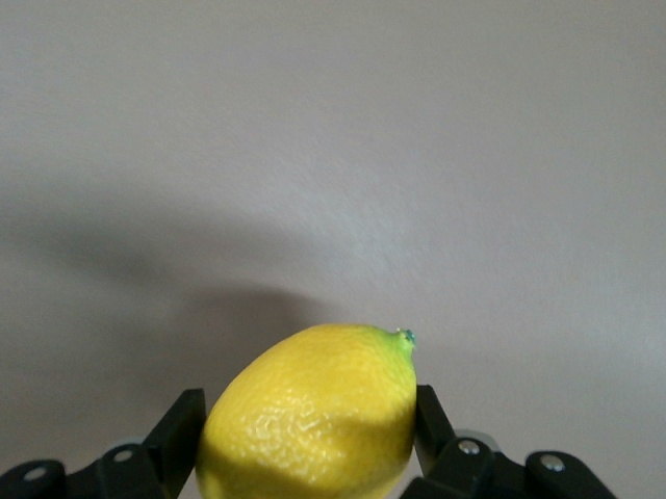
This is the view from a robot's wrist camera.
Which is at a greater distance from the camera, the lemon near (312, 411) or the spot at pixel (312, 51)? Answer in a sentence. In terms of distance to the camera, between the lemon near (312, 411) and the spot at pixel (312, 51) the larger belongs to the spot at pixel (312, 51).
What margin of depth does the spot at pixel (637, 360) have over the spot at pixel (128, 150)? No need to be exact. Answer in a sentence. How much farther the spot at pixel (637, 360) is than the spot at pixel (128, 150) from the camera: 5 cm.
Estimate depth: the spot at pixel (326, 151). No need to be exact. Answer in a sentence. In this image, the depth of the spot at pixel (326, 151) is roughly 21 cm.
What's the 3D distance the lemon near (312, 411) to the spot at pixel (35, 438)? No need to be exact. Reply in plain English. Straight-line distance, the lemon near (312, 411) to the spot at pixel (35, 438): 17 cm.
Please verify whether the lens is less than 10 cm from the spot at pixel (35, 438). no
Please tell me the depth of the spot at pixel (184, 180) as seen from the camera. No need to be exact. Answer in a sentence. The distance from the camera to the spot at pixel (184, 180) comes out to 20 cm.
